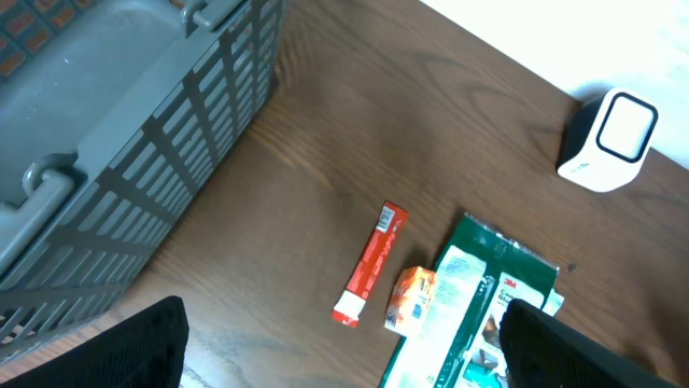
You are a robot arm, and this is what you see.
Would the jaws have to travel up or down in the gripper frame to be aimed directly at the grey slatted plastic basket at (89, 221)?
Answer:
down
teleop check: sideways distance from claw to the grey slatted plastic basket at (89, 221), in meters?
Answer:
left 0.148
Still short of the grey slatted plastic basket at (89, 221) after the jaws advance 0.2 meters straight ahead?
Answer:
no
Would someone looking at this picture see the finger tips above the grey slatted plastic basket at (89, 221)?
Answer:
no
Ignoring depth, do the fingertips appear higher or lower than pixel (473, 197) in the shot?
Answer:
lower
